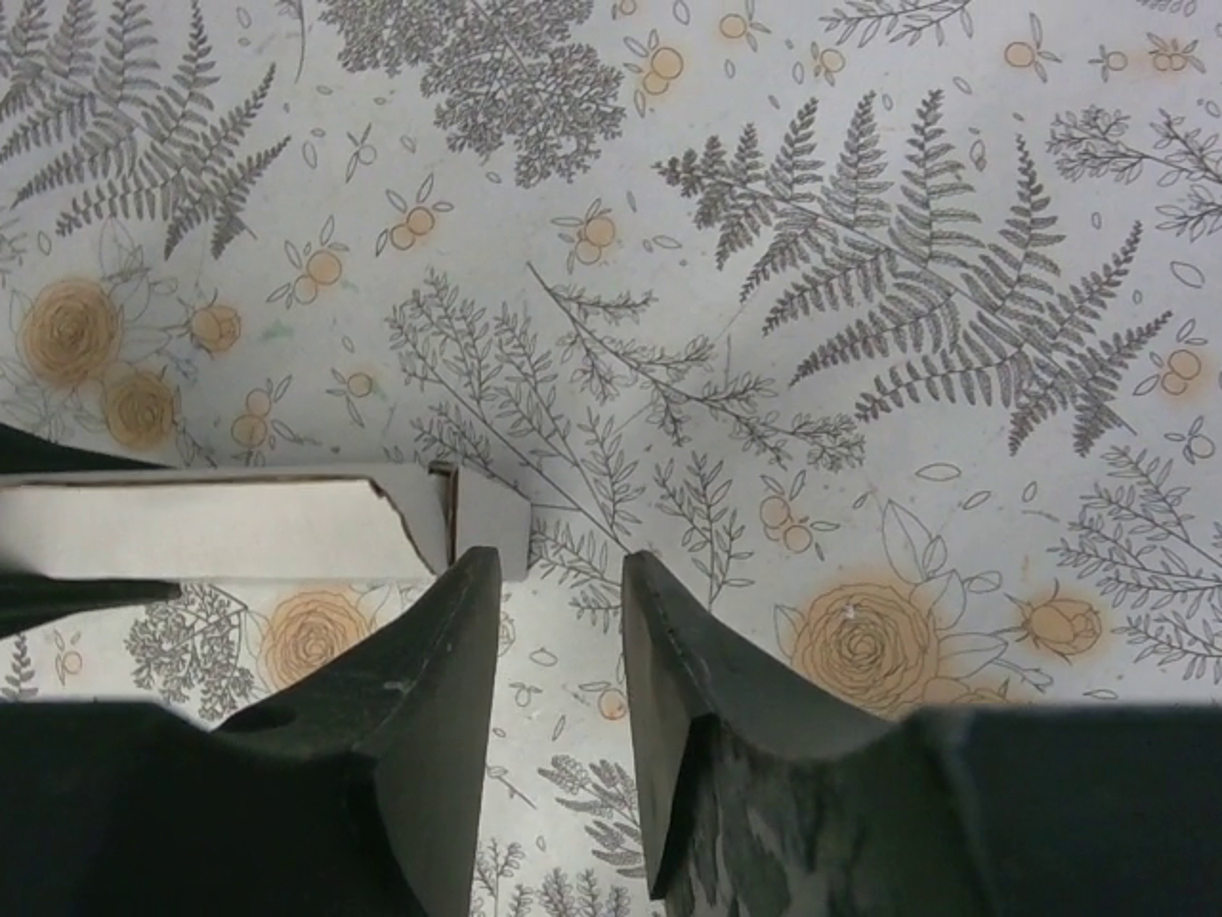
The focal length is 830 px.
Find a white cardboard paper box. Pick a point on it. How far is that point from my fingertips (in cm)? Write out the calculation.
Where the fingertips would meet: at (559, 569), depth ≈ 14.9 cm
White cardboard paper box: at (327, 520), depth ≈ 18.6 cm
Forward = object depth - fingertip depth = 18.6 - 14.9 = 3.7 cm
Right of the fingertips ≈ -5.2 cm
Down from the fingertips ≈ -0.6 cm
Straight-line distance = √(forward² + right² + down²) = √(3.7² + (-5.2)² + (-0.6)²) = 6.4 cm
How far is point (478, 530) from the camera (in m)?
0.209
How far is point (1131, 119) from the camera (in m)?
0.247
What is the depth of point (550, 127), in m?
0.274
